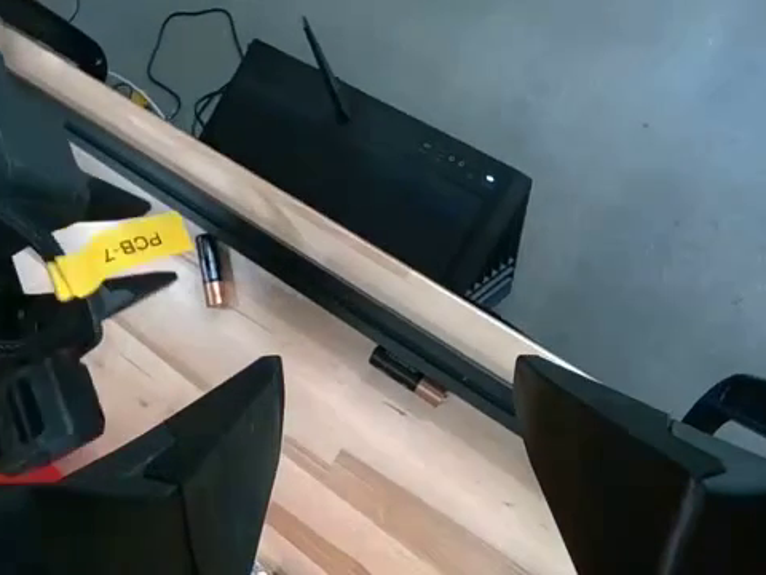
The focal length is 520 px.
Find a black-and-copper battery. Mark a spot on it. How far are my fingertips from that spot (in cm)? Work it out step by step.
Where the fingertips would meet: pixel (408, 376), depth ≈ 10.9 cm
Black-and-copper battery: pixel (211, 269), depth ≈ 34.1 cm
Ahead = object depth - fingertip depth = 34.1 - 10.9 = 23.2 cm
Right of the fingertips ≈ -10.7 cm
Down from the fingertips ≈ -3.1 cm
Straight-line distance = sqrt(ahead^2 + right^2 + down^2) = sqrt(23.2^2 + (-10.7)^2 + (-3.1)^2) = 25.7 cm
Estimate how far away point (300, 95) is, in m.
0.73
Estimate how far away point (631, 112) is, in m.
1.08
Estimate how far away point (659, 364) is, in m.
1.02
